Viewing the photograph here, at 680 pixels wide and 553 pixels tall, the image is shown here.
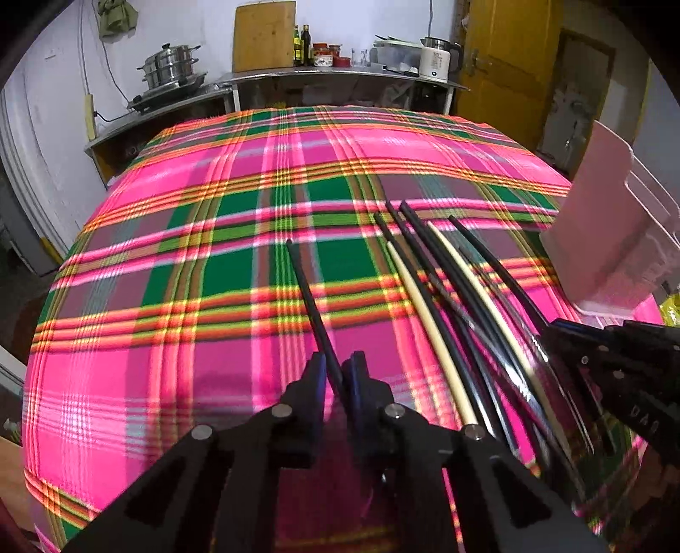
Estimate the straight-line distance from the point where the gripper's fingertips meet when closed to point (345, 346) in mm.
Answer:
9

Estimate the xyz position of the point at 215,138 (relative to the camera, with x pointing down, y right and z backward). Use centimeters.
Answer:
(-22.9, -17.9, -31.0)

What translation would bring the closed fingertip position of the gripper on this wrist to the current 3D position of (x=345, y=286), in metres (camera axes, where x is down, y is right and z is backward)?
(-0.038, 0.006, -0.024)

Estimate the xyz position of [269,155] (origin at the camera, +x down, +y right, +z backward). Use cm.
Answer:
(-14.9, -7.3, -25.2)

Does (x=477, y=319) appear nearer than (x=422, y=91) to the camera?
Yes

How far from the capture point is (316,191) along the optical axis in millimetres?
207

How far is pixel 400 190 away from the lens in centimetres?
21.4

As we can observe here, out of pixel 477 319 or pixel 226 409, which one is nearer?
pixel 226 409

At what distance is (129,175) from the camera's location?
25.8 cm

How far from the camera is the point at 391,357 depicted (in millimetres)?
129

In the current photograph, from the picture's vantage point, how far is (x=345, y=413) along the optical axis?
0.367 feet

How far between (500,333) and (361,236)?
0.372 ft

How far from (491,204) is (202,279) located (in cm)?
26.3

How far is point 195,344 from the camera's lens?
0.13 meters

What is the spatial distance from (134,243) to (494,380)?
0.922 feet

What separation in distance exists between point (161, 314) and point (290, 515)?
0.438 ft

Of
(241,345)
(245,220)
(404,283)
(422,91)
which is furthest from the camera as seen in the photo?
(422,91)

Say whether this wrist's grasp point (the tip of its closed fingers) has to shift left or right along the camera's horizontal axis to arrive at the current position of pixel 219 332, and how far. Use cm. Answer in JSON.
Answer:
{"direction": "left", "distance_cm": 6.4}

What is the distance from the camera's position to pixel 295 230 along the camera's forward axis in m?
0.18

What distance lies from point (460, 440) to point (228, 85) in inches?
46.83

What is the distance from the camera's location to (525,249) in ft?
0.60

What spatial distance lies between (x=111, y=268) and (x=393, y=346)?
222 millimetres

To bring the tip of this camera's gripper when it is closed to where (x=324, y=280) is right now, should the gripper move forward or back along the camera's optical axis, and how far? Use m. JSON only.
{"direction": "forward", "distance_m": 0.026}

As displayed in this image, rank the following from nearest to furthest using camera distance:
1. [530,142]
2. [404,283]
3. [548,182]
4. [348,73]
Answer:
[404,283], [548,182], [348,73], [530,142]

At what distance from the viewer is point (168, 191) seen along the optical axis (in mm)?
219

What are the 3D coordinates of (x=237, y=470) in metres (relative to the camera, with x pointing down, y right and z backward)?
(0.044, -0.024, -0.051)

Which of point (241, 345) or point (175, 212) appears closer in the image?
point (241, 345)
